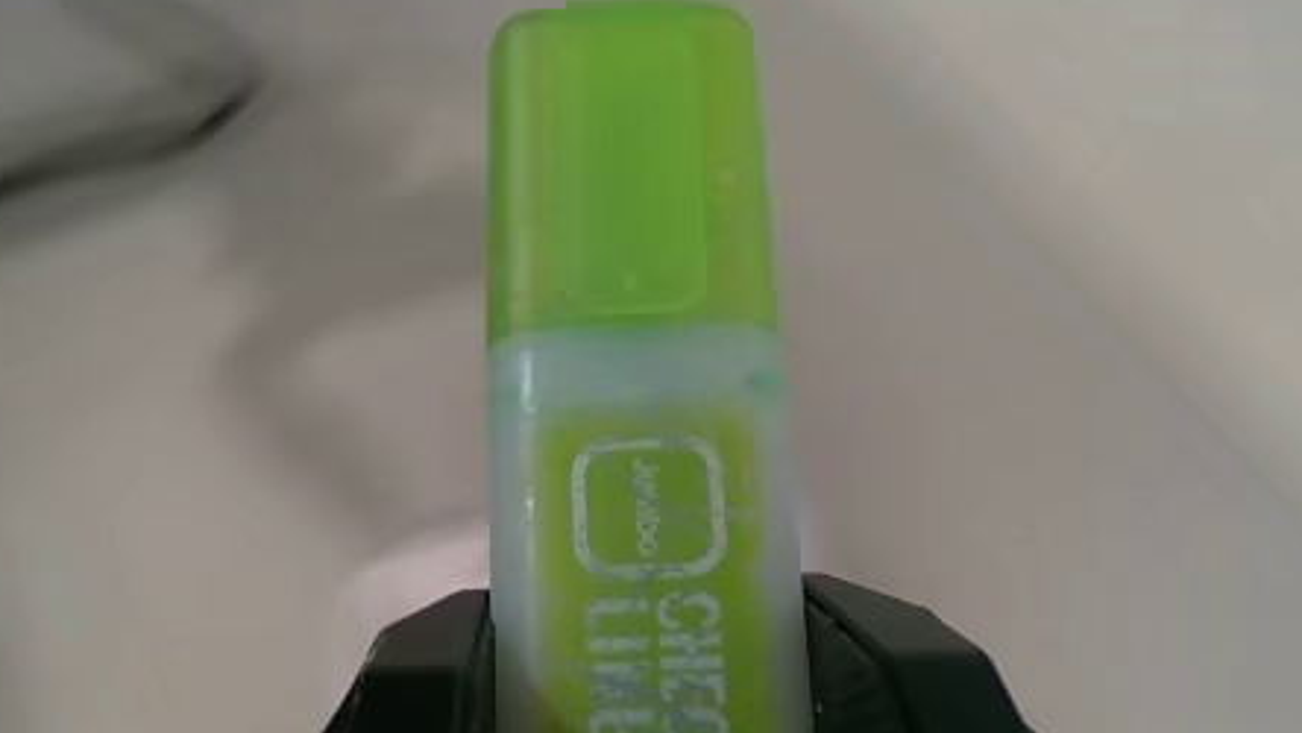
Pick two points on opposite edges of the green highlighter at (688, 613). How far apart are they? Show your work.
Real span ≈ 2.3 cm
Edge pixels: (493, 615), (798, 612)
Span in the image = √((798 - 493)² + (615 - 612)²) = 305 px
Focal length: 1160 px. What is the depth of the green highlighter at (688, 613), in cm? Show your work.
Distance = focal length × real span / span in the image = 1160 × 2.3 / 305 = 8.7 cm
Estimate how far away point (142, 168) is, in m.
0.355
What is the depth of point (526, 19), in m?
0.104
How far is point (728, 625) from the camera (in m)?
0.085
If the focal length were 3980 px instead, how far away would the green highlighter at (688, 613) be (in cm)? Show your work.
Distance = focal length × real span / span in the image = 3980 × 2.3 / 305 = 30.0 cm
